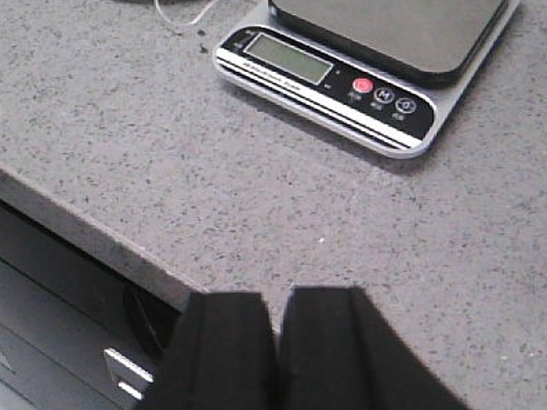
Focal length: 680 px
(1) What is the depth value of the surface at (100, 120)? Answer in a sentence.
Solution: The z-distance from the camera to the surface at (100, 120) is 41.1cm.
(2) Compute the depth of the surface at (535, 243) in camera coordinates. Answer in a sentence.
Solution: The surface at (535, 243) has a depth from the camera of 38.0cm.
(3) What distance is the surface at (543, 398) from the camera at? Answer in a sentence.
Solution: Measured from the camera, the surface at (543, 398) is 33.0cm away.
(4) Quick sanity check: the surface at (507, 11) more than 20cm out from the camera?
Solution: yes
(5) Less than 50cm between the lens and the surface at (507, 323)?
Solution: yes
